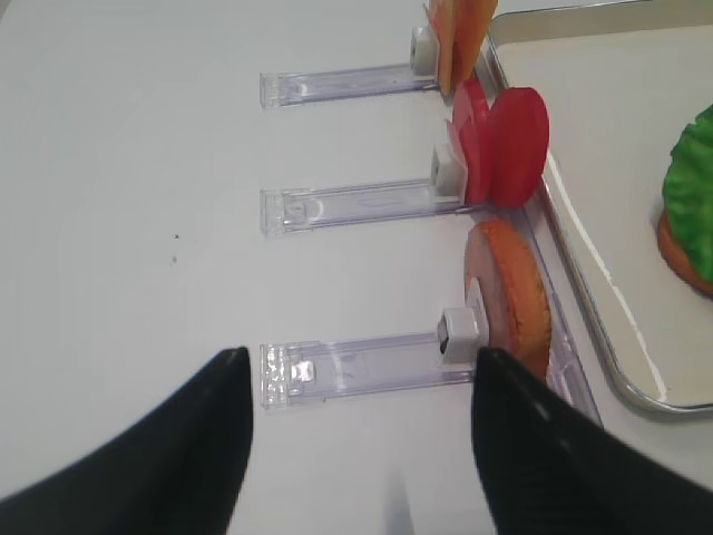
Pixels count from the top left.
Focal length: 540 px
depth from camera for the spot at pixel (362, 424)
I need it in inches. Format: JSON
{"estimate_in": 12.5}
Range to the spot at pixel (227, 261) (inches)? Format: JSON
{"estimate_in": 15.5}
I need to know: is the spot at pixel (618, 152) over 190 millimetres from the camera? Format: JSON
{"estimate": true}
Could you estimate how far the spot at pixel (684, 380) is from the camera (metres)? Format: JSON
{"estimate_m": 0.308}
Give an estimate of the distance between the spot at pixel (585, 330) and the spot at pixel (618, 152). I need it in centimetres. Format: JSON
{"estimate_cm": 15.7}
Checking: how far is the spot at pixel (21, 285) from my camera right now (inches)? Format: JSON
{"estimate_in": 15.7}
